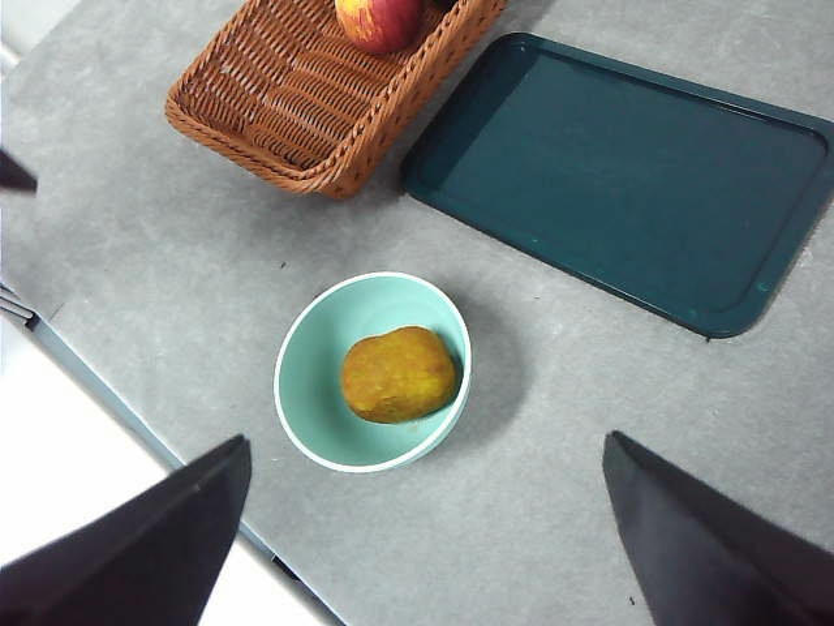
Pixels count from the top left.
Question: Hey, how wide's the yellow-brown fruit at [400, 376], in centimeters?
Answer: Approximately 6.8 cm.

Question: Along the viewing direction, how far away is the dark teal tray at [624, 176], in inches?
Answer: Approximately 15.6 in.

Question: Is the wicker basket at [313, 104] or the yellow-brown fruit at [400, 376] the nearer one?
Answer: The yellow-brown fruit.

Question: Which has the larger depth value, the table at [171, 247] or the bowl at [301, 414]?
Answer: The table.

